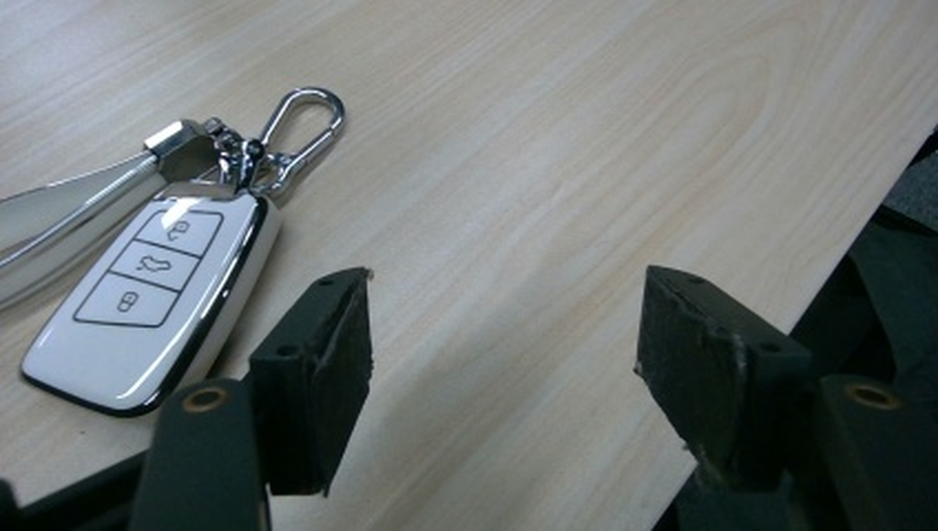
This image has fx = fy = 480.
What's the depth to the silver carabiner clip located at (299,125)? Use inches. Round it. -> 6 in.
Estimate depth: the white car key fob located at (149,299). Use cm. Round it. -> 12 cm.
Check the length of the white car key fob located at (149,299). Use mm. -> 60 mm.
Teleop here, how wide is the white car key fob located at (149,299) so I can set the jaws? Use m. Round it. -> 0.04 m.
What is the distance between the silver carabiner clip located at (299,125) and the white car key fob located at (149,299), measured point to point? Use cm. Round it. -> 7 cm.
